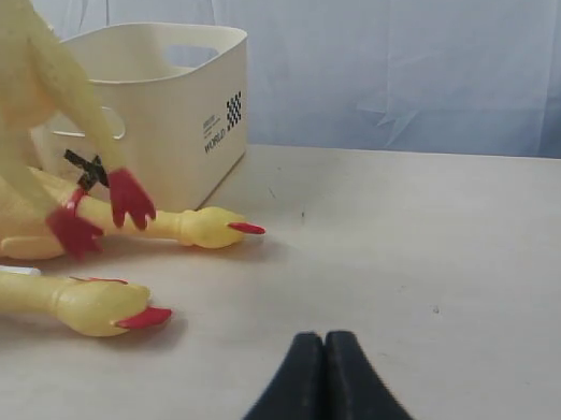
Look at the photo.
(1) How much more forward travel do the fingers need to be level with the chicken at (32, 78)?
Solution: about 223mm
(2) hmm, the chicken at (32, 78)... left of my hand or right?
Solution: left
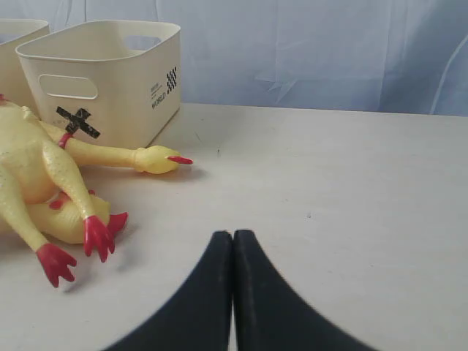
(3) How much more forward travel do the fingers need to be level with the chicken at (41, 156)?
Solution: about 245mm
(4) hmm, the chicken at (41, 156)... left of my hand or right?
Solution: left
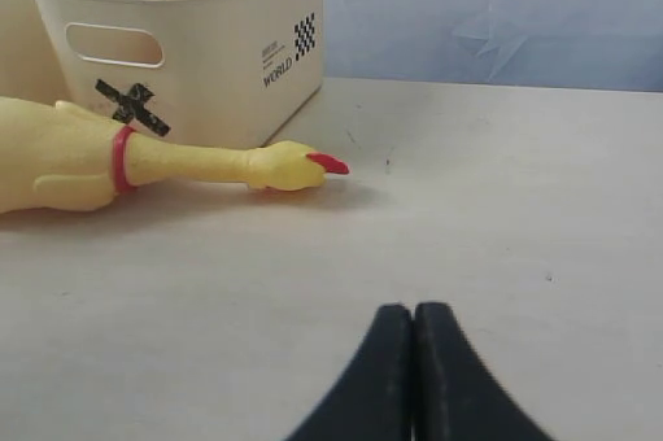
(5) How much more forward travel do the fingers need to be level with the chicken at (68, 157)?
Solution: about 328mm
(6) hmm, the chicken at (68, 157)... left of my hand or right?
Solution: left
